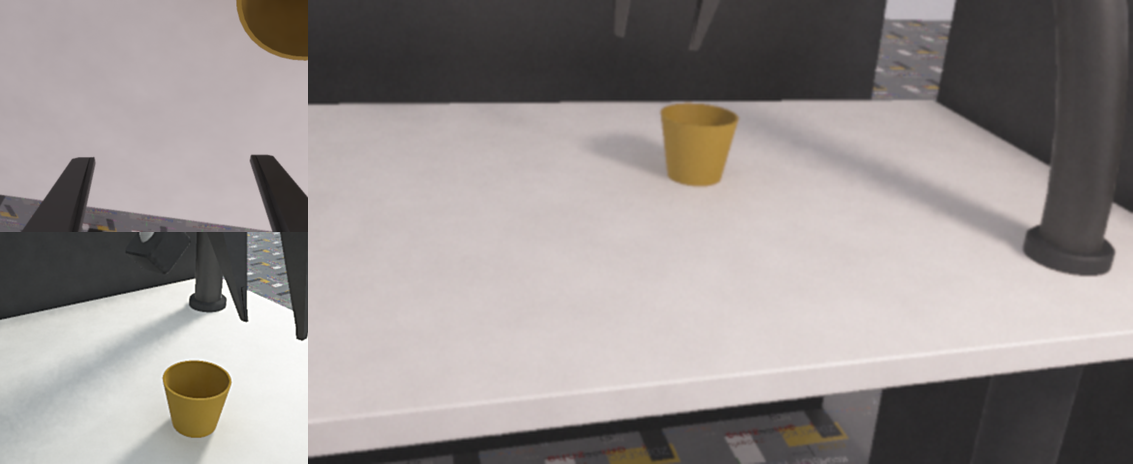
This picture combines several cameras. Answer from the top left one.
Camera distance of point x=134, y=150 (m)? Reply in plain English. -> It's roughly 0.426 m from the lens.
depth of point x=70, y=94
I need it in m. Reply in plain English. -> 0.374 m.
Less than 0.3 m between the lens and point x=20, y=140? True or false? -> False.
